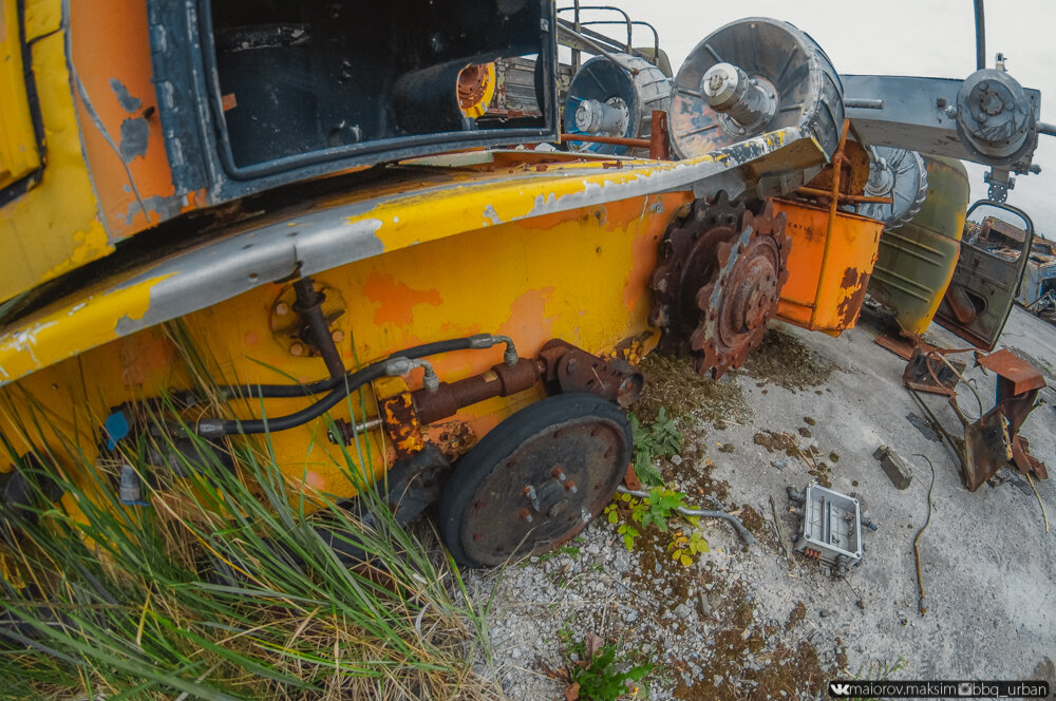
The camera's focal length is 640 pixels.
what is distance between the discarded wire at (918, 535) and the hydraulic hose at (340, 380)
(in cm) 215 cm.
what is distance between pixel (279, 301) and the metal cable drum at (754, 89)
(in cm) 185 cm.
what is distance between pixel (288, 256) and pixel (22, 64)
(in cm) 50 cm.
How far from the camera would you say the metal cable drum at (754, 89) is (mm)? 2323 mm.
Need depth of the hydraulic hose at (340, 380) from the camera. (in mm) 1443 mm.
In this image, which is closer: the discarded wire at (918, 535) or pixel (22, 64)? Pixel (22, 64).
